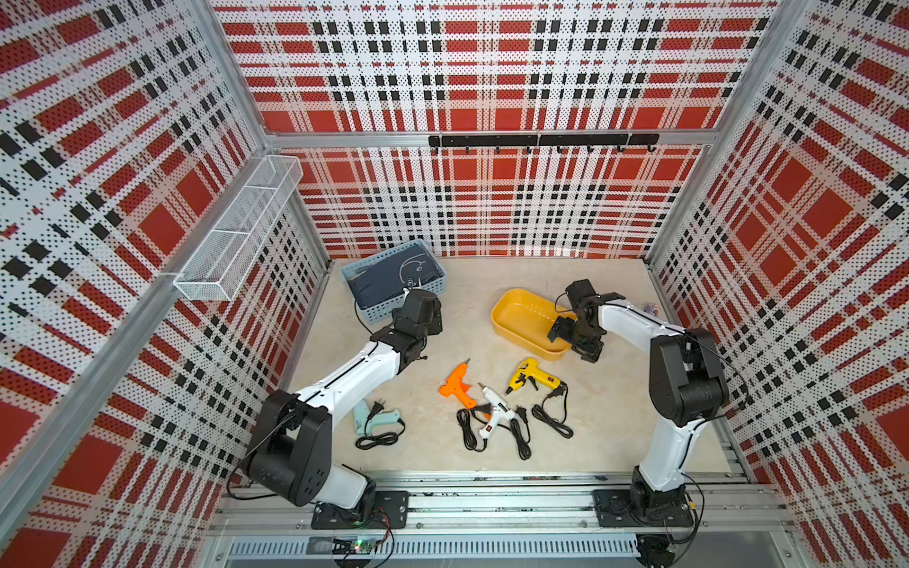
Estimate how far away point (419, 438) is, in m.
0.851
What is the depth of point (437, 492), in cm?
78.4
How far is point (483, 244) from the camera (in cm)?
126.6
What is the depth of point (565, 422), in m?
0.864
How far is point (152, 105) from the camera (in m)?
0.616
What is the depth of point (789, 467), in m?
0.743
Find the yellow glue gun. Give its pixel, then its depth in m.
(526, 370), 0.937 m
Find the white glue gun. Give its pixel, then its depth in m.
(503, 411), 0.874 m
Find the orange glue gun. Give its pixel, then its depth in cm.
(455, 385), 92.4 cm
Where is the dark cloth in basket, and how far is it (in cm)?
(392, 278), 111.6 cm
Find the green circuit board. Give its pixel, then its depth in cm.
(340, 545), 73.2 cm
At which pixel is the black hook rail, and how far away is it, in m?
(496, 141), 0.899 m
